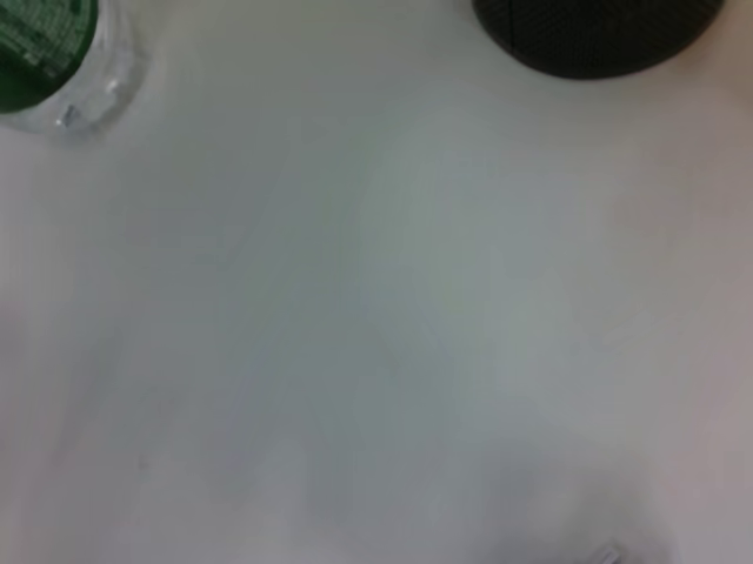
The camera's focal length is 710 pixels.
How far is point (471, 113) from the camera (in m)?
0.221
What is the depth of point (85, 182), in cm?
24.6
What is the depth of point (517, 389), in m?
0.203
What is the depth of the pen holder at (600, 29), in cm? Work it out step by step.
Physical size ≈ 5.7 cm
Edge pixels: (493, 39), (694, 39)
Size in the image = 694 - 493 = 201 px
Distance from the camera = focal length * physical size / size in the image = 710 * 5.7 / 201 = 20.1 cm
